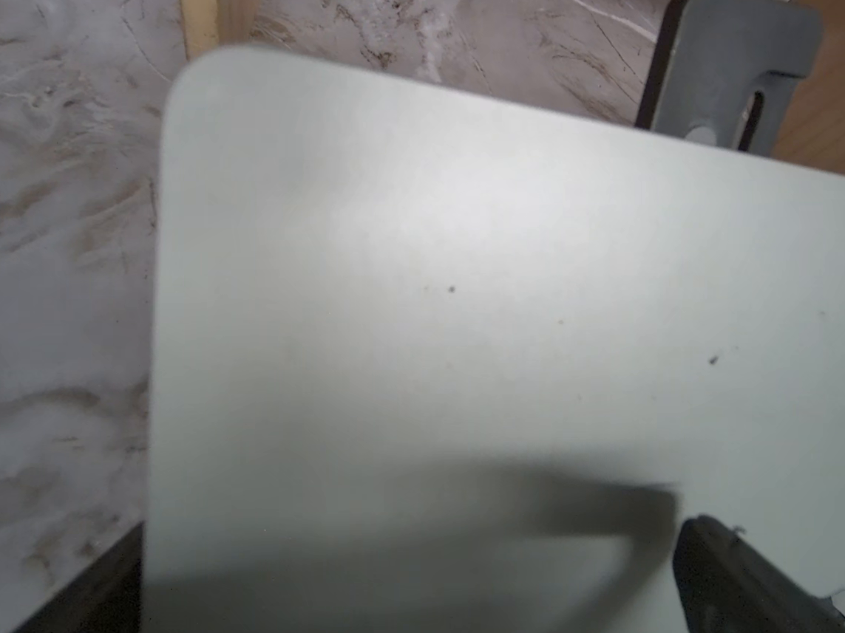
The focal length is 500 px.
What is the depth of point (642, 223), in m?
0.08
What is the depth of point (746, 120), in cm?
9.4
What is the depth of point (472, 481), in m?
0.08
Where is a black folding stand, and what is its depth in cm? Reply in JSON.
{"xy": [725, 55], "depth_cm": 8.9}
